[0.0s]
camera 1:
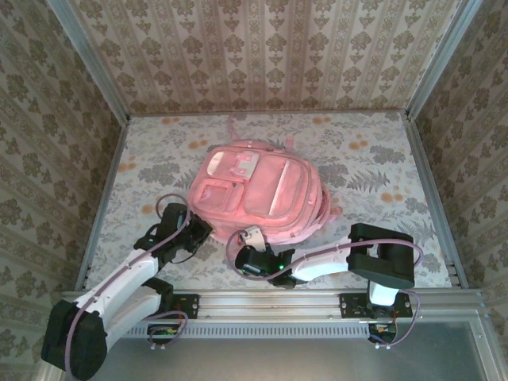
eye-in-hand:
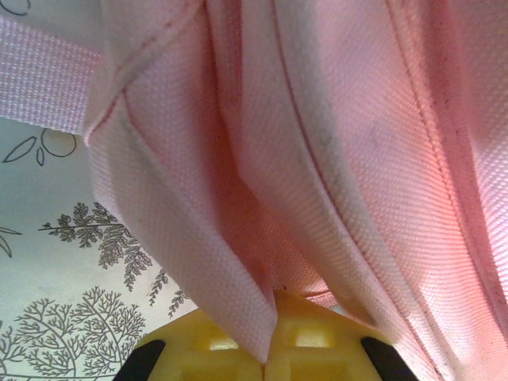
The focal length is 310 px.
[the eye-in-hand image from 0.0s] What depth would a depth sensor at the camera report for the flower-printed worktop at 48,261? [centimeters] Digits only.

9.8

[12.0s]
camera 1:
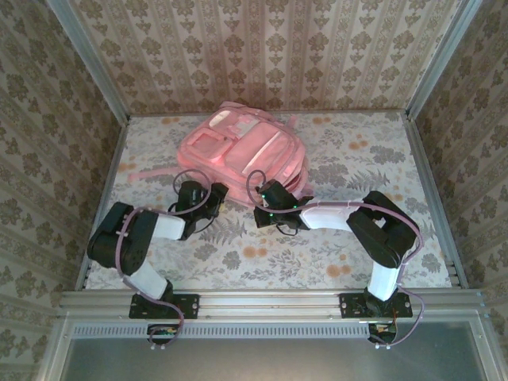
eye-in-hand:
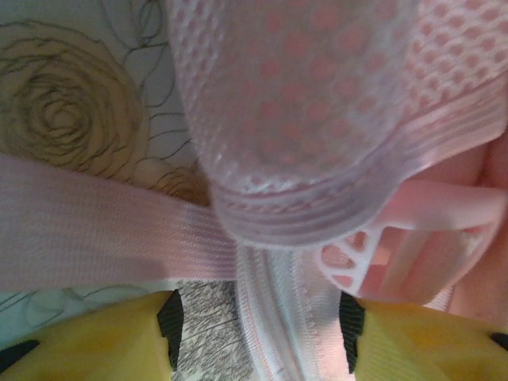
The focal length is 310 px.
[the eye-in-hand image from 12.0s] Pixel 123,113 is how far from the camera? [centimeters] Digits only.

7.8

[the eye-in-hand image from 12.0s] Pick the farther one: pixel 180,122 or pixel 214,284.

pixel 214,284

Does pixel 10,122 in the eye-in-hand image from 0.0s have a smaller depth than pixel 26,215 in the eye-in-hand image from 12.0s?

no

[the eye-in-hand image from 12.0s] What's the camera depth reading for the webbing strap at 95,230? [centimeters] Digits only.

7.6

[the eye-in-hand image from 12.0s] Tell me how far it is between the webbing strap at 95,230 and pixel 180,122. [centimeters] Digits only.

3.8

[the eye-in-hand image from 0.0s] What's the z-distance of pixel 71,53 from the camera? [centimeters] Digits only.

8.9

